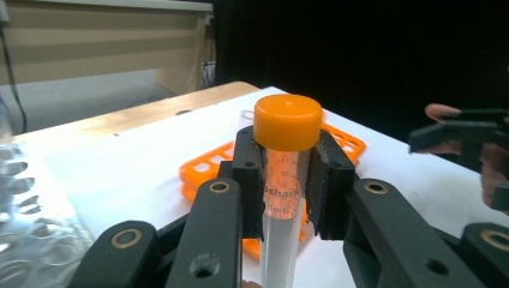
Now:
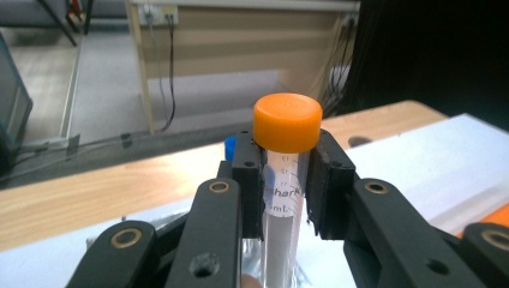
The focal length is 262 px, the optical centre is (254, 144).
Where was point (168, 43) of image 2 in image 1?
[1, 45]
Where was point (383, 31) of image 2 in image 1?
[236, 29]
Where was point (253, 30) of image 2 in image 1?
[113, 30]
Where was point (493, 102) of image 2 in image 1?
[318, 82]
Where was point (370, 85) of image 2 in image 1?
[235, 77]
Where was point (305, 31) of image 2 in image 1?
[170, 30]
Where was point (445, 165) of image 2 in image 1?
[244, 120]
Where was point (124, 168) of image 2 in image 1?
out of view
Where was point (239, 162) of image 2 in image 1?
on the gripper
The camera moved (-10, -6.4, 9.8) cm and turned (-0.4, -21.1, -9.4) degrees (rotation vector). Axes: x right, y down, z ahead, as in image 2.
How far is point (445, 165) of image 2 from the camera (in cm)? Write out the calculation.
Match in image 1: (244, 120)
Lens distortion: small
With the camera's turn undone = (244, 120) rotated by (0.4, 21.1, 9.4) degrees = (348, 124)
Shift in x = 348 − 445 = -97 px
Pixels from centre = 348 − 254 = 94 px
Depth = (focal length × move right − pixels from centre × move ahead) ÷ shift = (262 × (-10) − 94 × 9.8) ÷ (-97) = (-2620 − 921.2) ÷ (-97) = -3541.2 ÷ (-97) = 36.5 cm
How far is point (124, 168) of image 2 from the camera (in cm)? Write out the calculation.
Match in image 1: out of view, so can't triangulate
Depth ≈ 32.2 cm
